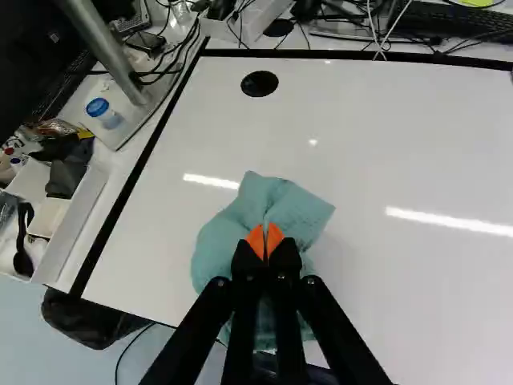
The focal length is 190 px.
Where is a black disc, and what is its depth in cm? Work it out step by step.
Pixel: (260, 83)
Edge pixels: (241, 83), (277, 83)
Span in the image = 277 - 241 = 36 px
Real span ≈ 8.1 cm
Depth = focal length * real span / span in the image = 190 * 8.1 / 36 = 42.8 cm
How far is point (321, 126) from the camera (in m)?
0.363
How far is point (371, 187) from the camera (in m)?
0.303
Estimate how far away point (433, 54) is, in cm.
40.5
